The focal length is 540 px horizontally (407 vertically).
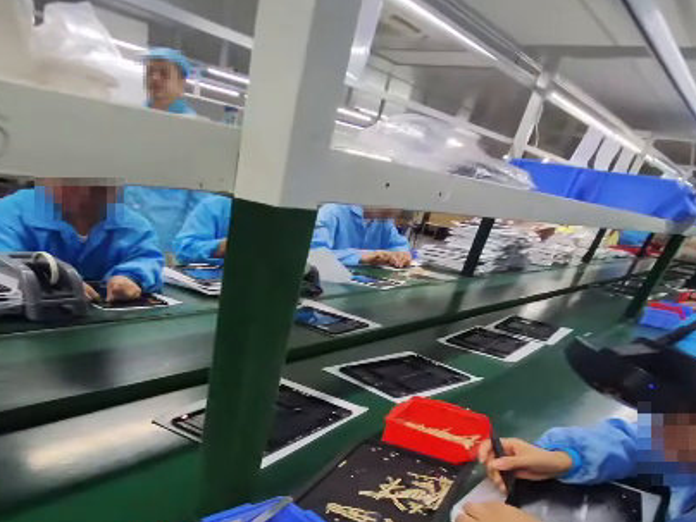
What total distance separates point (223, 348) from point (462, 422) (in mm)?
487

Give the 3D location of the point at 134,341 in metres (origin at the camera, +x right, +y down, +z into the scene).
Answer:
(-0.473, 0.228, 1.164)

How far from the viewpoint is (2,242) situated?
1.195 meters

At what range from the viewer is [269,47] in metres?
0.361

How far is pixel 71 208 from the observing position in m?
1.276

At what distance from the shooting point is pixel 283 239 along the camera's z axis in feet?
1.290

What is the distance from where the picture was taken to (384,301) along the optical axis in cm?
230.8

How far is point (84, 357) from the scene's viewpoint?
45.09 inches

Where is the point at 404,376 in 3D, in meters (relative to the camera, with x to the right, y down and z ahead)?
(0.109, 0.285, 1.001)

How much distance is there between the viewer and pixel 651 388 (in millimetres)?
411

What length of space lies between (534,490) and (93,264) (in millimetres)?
1162

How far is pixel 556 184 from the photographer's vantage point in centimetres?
191.4

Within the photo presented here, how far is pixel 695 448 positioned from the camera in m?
0.472

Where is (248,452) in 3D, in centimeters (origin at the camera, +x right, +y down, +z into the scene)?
(-8.4, 20.7, 41.2)

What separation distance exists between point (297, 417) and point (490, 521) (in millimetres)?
357
